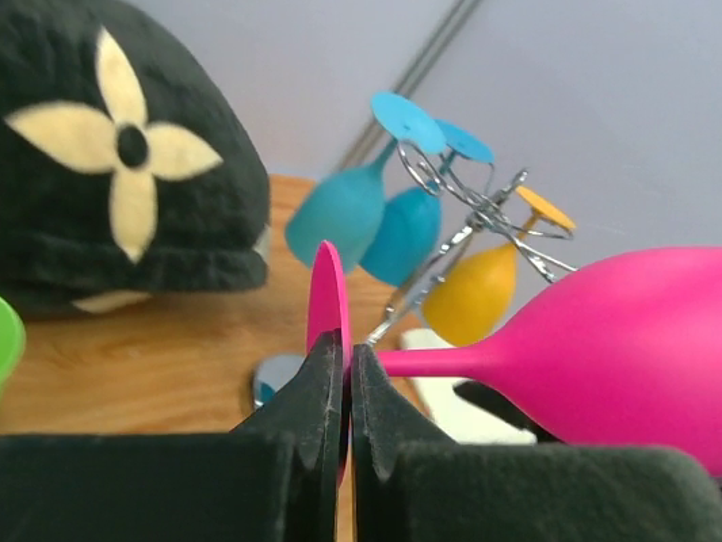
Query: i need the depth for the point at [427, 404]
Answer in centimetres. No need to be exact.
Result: 76 cm
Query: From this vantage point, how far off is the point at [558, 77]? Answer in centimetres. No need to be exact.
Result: 84 cm
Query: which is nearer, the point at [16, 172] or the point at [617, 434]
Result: the point at [617, 434]
